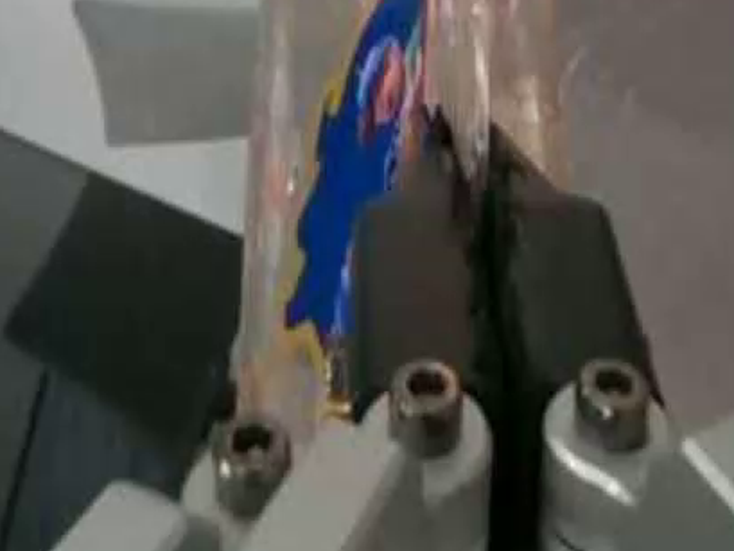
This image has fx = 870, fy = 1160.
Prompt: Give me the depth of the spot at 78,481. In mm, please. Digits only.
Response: 867

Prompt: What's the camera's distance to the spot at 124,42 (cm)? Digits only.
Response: 154.0

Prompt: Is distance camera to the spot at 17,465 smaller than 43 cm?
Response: No.

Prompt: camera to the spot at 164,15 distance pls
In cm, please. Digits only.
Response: 147.8

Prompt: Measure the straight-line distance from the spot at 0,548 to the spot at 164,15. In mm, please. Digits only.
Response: 881

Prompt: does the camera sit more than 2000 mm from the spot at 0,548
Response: No.

